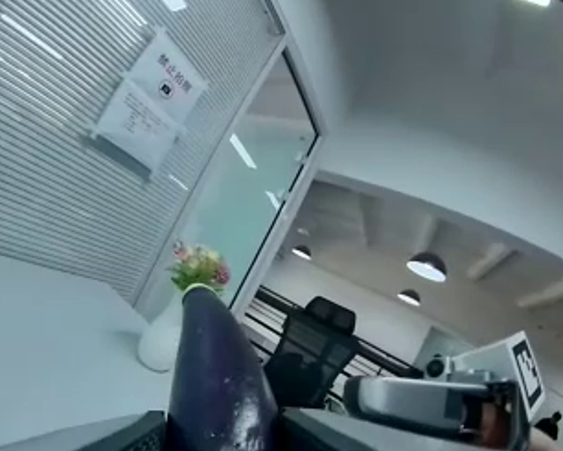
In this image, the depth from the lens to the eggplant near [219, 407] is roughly 0.08 metres.
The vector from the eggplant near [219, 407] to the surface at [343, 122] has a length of 2.82 metres.
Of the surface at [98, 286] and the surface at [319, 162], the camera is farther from the surface at [319, 162].
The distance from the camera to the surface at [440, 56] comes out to 2.49 metres.
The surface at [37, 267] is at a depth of 0.71 metres.
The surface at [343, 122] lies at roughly 2.64 metres from the camera.
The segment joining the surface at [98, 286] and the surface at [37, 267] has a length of 0.23 metres.
